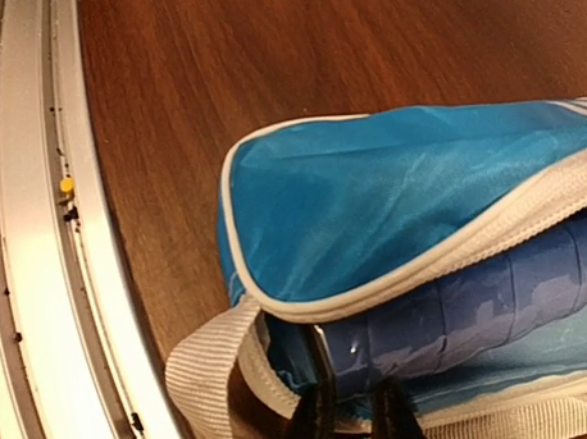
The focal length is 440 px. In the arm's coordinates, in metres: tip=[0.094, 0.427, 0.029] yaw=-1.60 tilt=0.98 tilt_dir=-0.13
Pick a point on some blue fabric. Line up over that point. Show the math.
Blue fabric: pixel (337, 201)
Going straight down, the gripper lands at: (353, 402)
Gap right in the picture: about -0.006 m
Gap up in the picture: about 0.041 m
Picture right, in the arm's axes = (cos(yaw), sin(yaw)) = (cos(-1.60), sin(-1.60)) = (-0.029, -1.000)
Picture up, in the arm's axes = (-sin(yaw), cos(yaw)) = (1.000, -0.029)
Move = gap right * picture right + gap up * picture up = -0.006 * (-0.029, -1.000) + 0.041 * (1.000, -0.029) = (0.041, 0.005) m
New position = tip + move = (0.094, 0.427) + (0.041, 0.005) = (0.135, 0.432) m
Length of the move = sqrt(0.041^2 + 0.005^2) = 0.041 m
Lined up to begin with (within 0.02 m)? 0.041 >= 0.02, so no
